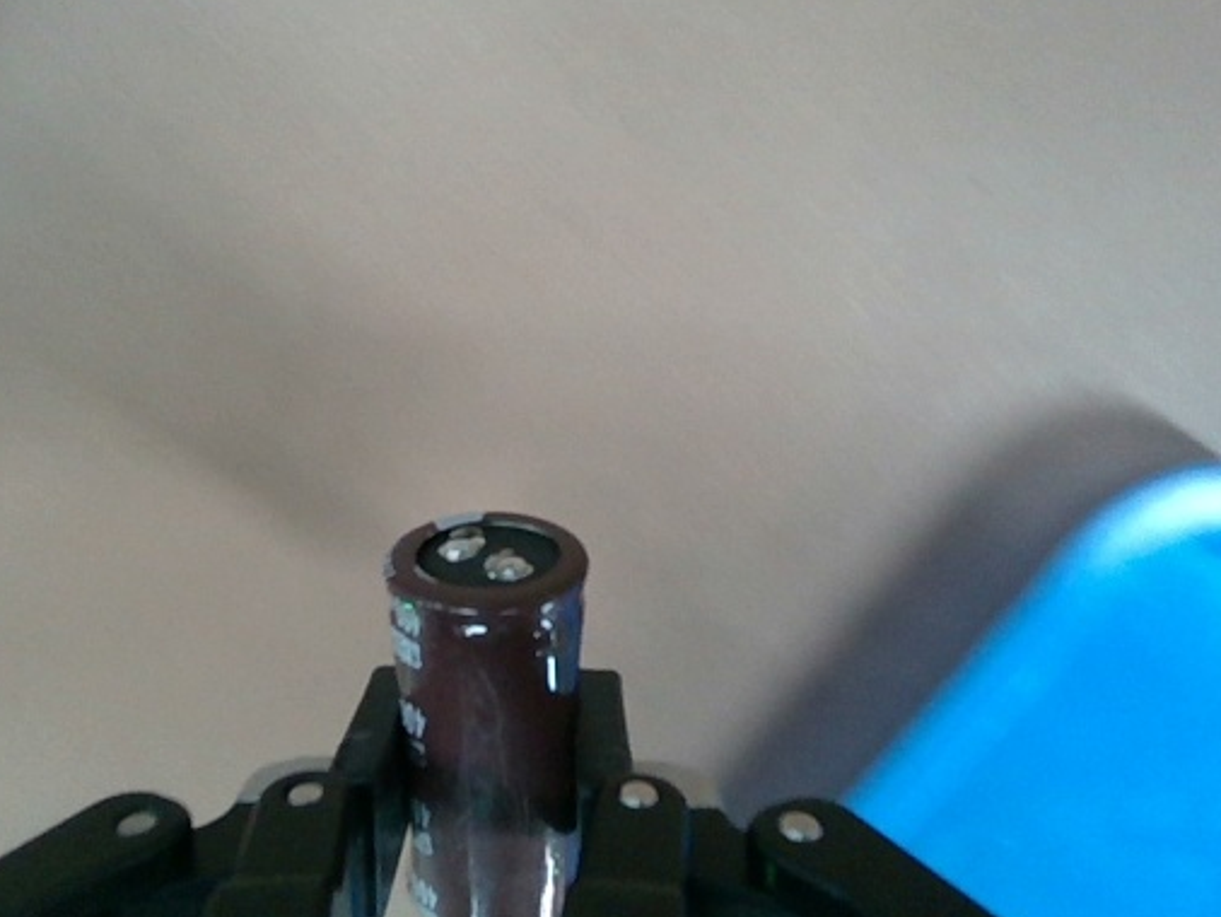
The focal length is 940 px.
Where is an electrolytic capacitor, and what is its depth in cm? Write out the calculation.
Location: (481, 742)
Edges: (404, 729), (577, 729)
Size in the image = 577 − 404 = 173 px
Actual size ≈ 2.5 cm
Depth = focal length × actual size ÷ size in the image = 940 × 2.5 ÷ 173 = 13.6 cm
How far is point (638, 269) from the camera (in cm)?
22.8
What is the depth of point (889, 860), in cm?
10.3
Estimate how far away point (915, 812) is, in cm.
25.9
